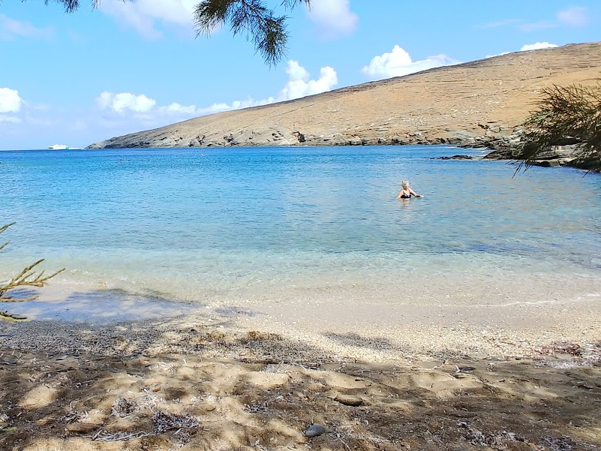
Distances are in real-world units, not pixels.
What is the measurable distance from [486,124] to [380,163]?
29002 millimetres

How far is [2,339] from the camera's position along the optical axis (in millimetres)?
4969

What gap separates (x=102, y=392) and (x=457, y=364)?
2.79 meters

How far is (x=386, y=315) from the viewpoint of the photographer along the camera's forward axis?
6.54 meters

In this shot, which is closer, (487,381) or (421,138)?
(487,381)

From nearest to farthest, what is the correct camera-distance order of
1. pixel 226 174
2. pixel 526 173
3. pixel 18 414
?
pixel 18 414, pixel 526 173, pixel 226 174

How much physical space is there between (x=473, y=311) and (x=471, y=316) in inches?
9.2

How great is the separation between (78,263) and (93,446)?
7.27 metres

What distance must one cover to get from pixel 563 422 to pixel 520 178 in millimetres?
25486

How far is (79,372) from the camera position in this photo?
11.6 feet

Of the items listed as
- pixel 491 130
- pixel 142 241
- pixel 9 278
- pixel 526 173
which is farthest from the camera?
pixel 491 130

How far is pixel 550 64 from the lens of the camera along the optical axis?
260 ft

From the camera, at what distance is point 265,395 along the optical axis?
3.34m

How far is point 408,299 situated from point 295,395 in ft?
13.4

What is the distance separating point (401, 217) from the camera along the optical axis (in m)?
14.8

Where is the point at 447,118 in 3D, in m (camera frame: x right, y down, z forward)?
(17.61, -13.36, 72.52)

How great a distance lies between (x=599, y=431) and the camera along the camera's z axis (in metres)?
3.14

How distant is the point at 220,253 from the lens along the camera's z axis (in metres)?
10.1

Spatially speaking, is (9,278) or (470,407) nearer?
(470,407)

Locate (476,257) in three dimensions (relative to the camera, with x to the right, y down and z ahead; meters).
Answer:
(2.85, 0.51, 9.97)

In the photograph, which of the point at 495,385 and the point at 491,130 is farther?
the point at 491,130

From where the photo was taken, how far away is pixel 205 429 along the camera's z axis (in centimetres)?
276

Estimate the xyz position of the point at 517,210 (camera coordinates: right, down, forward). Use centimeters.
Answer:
(557, -43, 1592)
